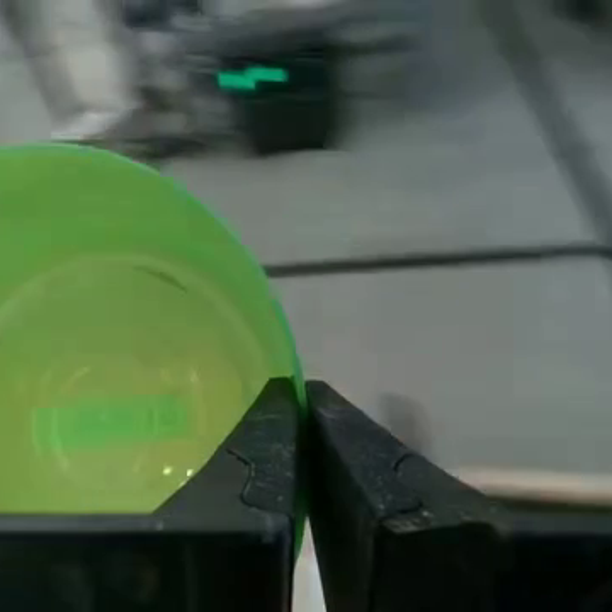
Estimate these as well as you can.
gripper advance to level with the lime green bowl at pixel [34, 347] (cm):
5
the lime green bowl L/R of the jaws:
left
